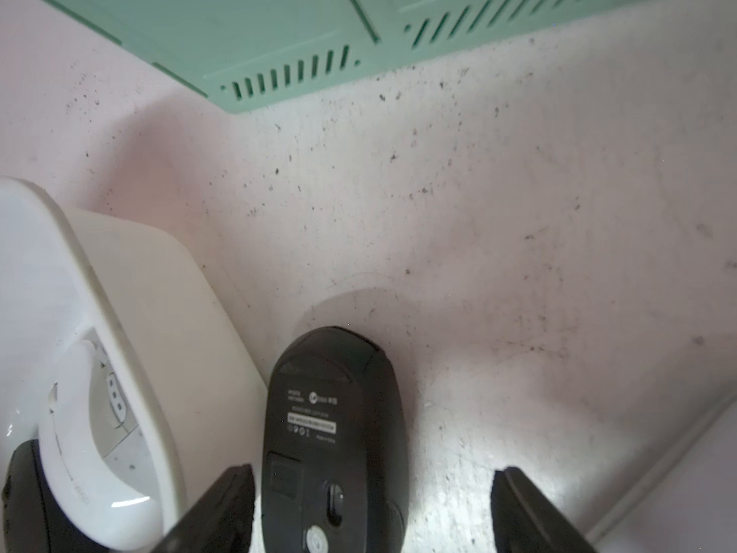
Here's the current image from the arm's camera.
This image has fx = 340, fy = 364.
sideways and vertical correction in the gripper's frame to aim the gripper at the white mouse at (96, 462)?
left: 13.6 cm / down: 5.2 cm
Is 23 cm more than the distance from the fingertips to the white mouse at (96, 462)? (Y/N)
Y
